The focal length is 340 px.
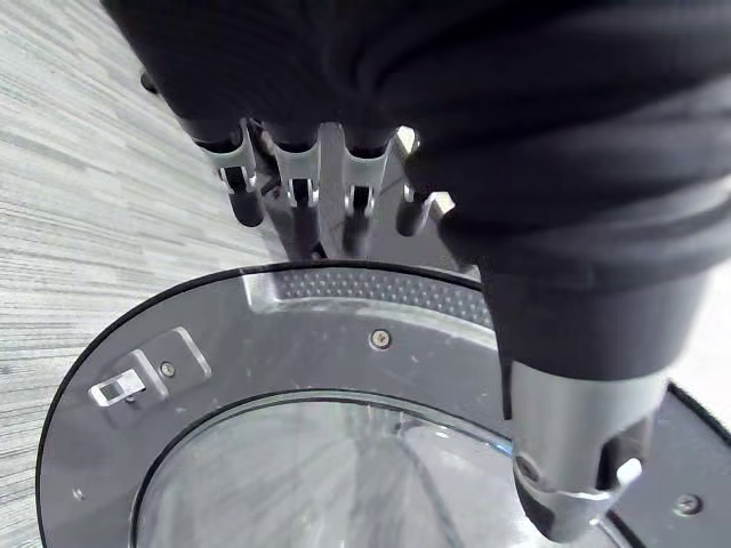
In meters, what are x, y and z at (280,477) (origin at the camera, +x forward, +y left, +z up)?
(0.167, 0.045, -0.093)

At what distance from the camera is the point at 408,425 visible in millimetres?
153

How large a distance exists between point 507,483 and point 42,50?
1235 millimetres

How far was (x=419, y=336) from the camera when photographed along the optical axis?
140 millimetres

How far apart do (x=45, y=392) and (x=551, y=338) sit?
0.66 m

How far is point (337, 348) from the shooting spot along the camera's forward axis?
147mm

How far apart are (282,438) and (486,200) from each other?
14.8 centimetres

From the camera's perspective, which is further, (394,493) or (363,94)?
(394,493)

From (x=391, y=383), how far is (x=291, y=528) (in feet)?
0.30

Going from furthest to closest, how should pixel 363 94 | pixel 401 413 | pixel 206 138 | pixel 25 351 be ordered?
pixel 25 351, pixel 401 413, pixel 206 138, pixel 363 94

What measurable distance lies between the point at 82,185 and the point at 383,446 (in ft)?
2.86

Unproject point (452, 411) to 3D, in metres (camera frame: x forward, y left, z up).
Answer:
(0.146, -0.033, -0.053)

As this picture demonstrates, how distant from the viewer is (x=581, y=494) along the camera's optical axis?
3.25 inches

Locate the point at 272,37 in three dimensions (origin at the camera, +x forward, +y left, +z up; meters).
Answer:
(0.061, 0.018, 0.044)

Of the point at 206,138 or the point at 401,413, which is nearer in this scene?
the point at 206,138

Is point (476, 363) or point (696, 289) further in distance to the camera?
point (476, 363)

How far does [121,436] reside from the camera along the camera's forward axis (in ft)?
0.53

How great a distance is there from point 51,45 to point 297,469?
1.20 metres

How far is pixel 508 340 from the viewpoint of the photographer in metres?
0.07

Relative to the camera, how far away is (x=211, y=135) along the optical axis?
0.335ft

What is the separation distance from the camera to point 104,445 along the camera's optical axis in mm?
164

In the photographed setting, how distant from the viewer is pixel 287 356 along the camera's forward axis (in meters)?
0.15

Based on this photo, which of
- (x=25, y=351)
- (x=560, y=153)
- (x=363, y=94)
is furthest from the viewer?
(x=25, y=351)
